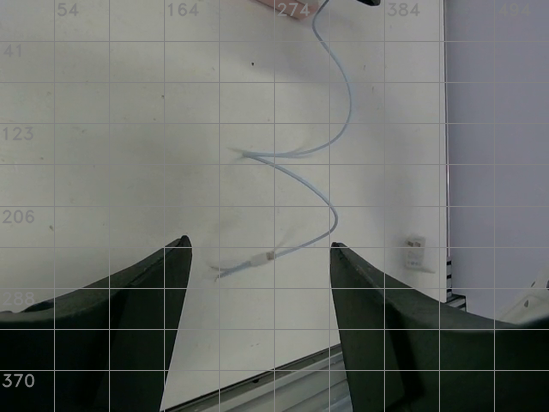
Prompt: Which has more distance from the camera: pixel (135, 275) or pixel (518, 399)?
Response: pixel (135, 275)

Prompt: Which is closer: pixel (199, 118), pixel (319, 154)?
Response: pixel (199, 118)

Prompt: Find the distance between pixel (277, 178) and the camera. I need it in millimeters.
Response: 390 millimeters

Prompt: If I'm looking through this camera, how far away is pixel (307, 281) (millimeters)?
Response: 420 millimeters

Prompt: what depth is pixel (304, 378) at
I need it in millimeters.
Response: 413 millimeters

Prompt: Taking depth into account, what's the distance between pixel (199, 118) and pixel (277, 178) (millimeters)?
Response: 113 millimeters

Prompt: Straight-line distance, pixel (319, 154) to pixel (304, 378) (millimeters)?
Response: 281 millimeters

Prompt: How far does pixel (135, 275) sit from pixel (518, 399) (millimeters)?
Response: 93 millimeters

